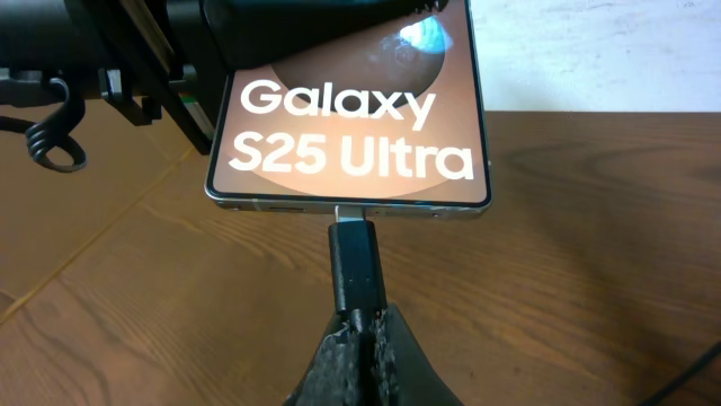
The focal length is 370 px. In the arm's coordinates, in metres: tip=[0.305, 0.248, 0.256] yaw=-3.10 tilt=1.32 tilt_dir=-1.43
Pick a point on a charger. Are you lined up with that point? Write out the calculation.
Charger: at (355, 265)
Spot straight below the gripper: (356, 335)
Gap right in the picture ≈ 0.005 m
Gap up in the picture ≈ 0.009 m
Picture right, in the arm's axes = (cos(yaw), sin(yaw)) = (cos(-3.10), sin(-3.10)) = (-0.999, -0.042)
Picture up, in the arm's axes = (-sin(yaw), cos(yaw)) = (0.042, -0.999)
Move = gap right × picture right + gap up × picture up = 0.005 × (-0.999, -0.042) + 0.009 × (0.042, -0.999) = (-0.005, -0.009) m
New position = tip + move = (0.305, 0.248) + (-0.005, -0.009) = (0.300, 0.239) m
Distance to move = √((-0.005)² + (-0.009)²) = 0.010 m
Lined up (within 0.02 m)? 0.010 < 0.02, so yes
